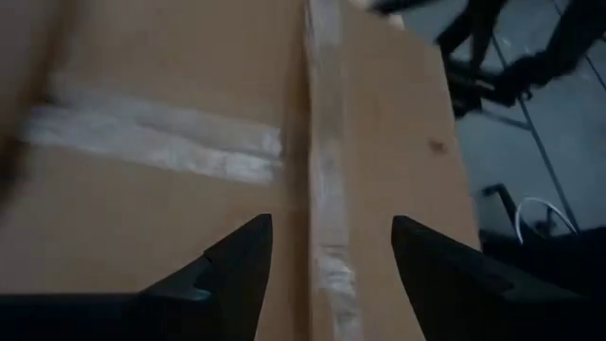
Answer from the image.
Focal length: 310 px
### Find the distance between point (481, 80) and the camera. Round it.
0.69m.

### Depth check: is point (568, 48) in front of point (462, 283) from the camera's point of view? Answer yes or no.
No.

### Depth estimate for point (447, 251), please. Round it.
0.08m.

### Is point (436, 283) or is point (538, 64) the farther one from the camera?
Point (538, 64).

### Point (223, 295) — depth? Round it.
0.06m.

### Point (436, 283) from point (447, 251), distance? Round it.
0.01m.

